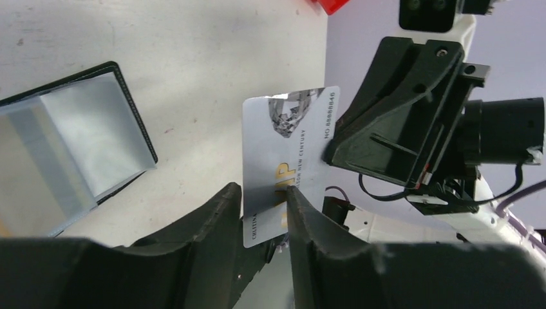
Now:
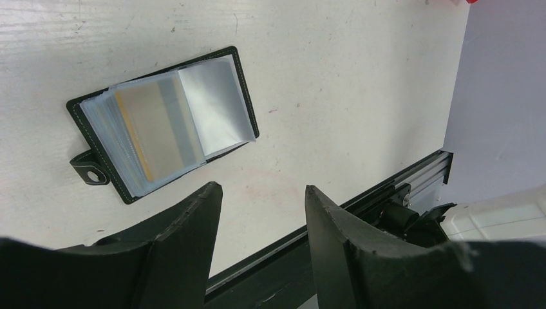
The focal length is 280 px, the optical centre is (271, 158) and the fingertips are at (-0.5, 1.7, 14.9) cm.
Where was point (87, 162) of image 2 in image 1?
out of view
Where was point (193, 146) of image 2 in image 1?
[76, 190]
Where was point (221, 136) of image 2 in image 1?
[112, 170]
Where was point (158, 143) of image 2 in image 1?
[20, 198]
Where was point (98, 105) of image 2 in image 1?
out of view
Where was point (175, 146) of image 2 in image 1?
[50, 195]
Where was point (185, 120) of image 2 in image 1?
[60, 159]
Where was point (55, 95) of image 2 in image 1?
out of view
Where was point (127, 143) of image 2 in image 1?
out of view
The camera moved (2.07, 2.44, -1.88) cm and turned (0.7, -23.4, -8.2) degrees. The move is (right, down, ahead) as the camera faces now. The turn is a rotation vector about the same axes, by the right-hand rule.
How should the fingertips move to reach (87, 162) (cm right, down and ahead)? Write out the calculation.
In image 1: out of view, so can't triangulate
Estimated depth ~ 21.7 cm
Right of the camera = (x - centre x) * depth / focal length = (87 - 271) * 21.7 / 280 = -14.3 cm
Down from the camera = (y - centre y) * depth / focal length = (162 - 158) * 21.7 / 280 = 0.3 cm
Offset = (right, down, depth) - fingertips = (-14.3, 0.3, 21.7) - (-0.5, 1.7, 14.9) = (-13.8, -1.4, 6.8) cm
Between the fingers? no
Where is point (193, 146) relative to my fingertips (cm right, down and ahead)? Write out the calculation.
In image 1: (76, 190)
Lens distortion: small
Without the rotation = (76, 190) rotated by (-0.7, 23.4, 8.2) degrees = (212, 172)
Shift in y = 172 - 146 = 26 px
Pixels from centre = 172 - 158 = 14 px
Depth = (focal length * move down - pixels from centre * move ahead) / shift = (280 * 2.44 - 14 * (-1.88)) / 26 = (683.2 - (-26.32)) / 26 = 709.52 / 26 = 27.3 cm
Right of the camera = (x - centre x) * depth / focal length = (193 - 271) * 27.3 / 280 = -7.6 cm
Down from the camera = (y - centre y) * depth / focal length = (146 - 158) * 27.3 / 280 = -1.2 cm
Offset = (right, down, depth) - fingertips = (-7.6, -1.2, 27.3) - (-0.5, 1.7, 14.9) = (-7.1, -2.9, 12.4) cm
Between the fingers? no
